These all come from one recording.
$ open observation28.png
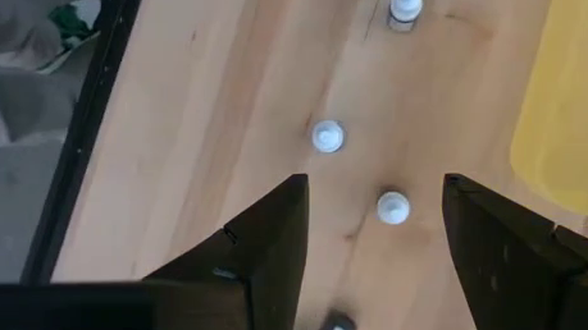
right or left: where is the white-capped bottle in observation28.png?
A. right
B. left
A. right
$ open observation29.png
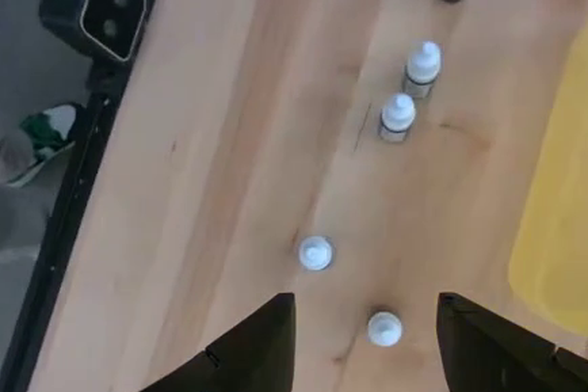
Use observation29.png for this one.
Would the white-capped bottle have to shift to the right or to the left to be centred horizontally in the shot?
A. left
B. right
A. left
